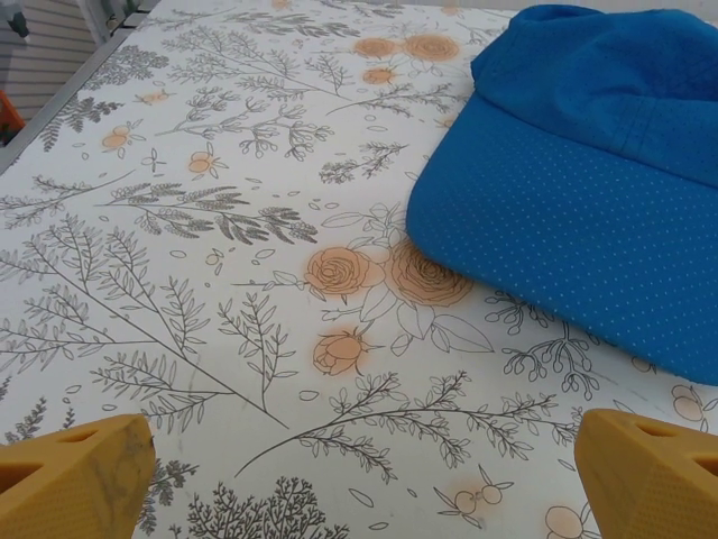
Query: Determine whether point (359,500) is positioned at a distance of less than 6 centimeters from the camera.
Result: no
